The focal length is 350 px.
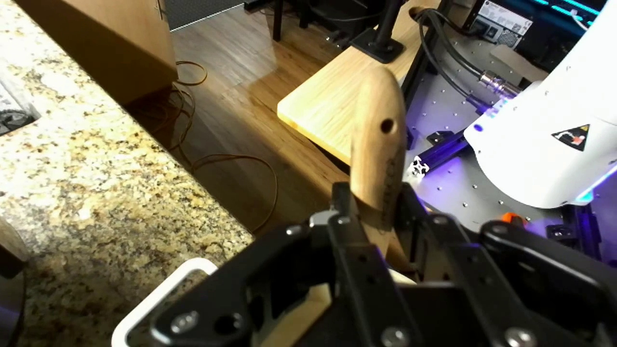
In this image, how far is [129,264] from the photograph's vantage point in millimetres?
413

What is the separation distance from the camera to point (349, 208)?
13.8 cm

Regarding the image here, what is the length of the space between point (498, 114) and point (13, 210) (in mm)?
629

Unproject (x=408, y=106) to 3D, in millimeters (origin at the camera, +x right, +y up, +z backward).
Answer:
(151, 105, -548)

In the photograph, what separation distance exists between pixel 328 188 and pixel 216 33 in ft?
3.869

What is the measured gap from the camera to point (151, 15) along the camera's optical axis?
1339 mm

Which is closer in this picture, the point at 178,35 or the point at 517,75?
the point at 517,75

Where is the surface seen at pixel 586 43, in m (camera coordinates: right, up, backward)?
(0.285, 0.135, -0.365)

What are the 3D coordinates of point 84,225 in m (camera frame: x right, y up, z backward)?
(-0.276, -0.062, -0.432)

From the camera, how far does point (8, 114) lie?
0.672m

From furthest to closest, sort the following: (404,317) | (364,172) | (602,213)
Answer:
(602,213)
(364,172)
(404,317)

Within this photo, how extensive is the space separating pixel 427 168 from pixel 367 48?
11.58 inches

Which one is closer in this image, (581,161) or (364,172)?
(364,172)

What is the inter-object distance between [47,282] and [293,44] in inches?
76.32

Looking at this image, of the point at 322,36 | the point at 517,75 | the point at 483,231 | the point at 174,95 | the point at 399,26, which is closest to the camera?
the point at 483,231

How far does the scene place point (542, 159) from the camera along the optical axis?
42.6cm

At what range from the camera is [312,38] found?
2154 millimetres

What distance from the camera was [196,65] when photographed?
1.874 meters

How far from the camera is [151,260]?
42.0 cm

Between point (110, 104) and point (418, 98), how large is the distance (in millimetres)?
493

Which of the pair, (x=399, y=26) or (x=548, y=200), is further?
(x=399, y=26)

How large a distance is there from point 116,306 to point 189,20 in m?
2.062

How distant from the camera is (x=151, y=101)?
1.681 metres
